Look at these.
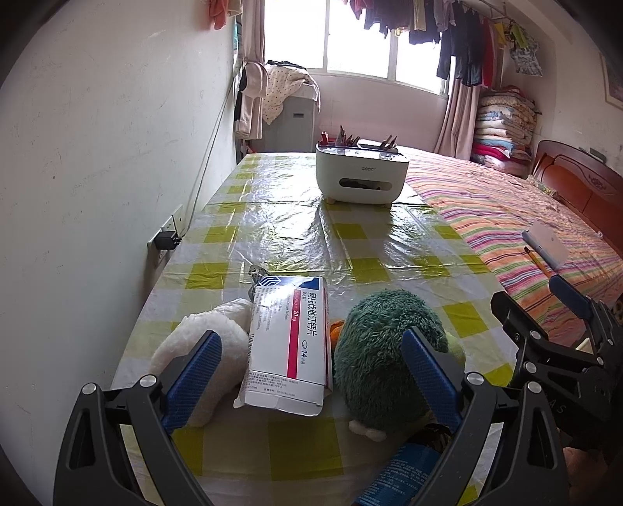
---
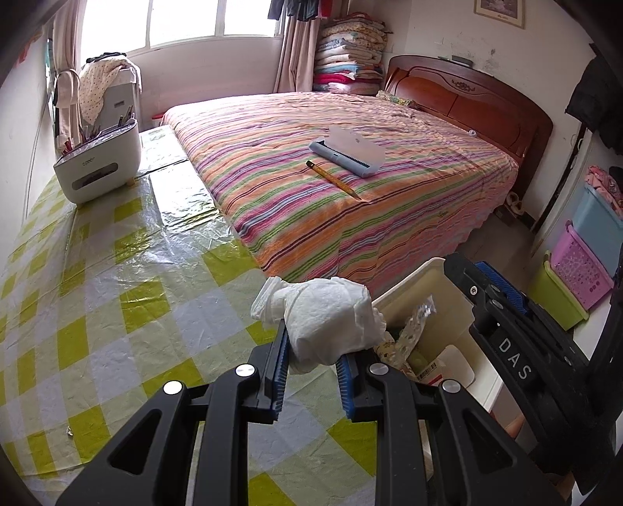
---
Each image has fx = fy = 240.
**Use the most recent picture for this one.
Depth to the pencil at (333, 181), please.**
38.5 cm.

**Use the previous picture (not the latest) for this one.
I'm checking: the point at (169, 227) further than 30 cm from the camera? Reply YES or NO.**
YES.

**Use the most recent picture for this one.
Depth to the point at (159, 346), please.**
17.6 cm.

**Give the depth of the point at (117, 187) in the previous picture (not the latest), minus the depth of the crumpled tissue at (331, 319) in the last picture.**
30.4 cm.

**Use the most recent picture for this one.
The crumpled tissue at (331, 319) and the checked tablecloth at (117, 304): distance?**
24.5 cm.

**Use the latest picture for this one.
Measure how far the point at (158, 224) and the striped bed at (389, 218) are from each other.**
37.5 cm.

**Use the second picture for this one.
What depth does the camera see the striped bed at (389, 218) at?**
39.9 cm.

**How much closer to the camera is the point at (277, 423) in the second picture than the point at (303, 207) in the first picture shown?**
34.6 cm.

